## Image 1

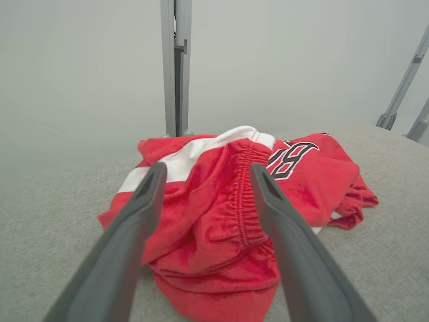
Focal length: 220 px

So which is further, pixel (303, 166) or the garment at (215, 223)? Pixel (303, 166).
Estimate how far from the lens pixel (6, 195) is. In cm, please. 26.2cm.
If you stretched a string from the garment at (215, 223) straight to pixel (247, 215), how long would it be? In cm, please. 2.1cm.
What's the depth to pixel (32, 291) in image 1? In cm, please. 17.2cm.
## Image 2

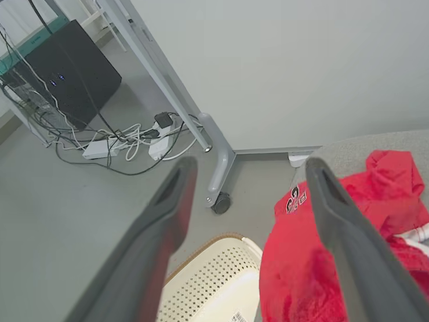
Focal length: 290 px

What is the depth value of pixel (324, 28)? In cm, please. 52.7cm.
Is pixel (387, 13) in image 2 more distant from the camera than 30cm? Yes.
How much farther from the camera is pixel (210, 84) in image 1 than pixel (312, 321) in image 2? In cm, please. 39.8cm.
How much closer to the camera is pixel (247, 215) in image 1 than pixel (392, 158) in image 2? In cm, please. 12.5cm.
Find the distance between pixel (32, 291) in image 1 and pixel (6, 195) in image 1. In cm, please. 15.6cm.
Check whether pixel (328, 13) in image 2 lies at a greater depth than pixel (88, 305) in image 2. Yes.
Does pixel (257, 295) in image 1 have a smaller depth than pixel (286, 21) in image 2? Yes.
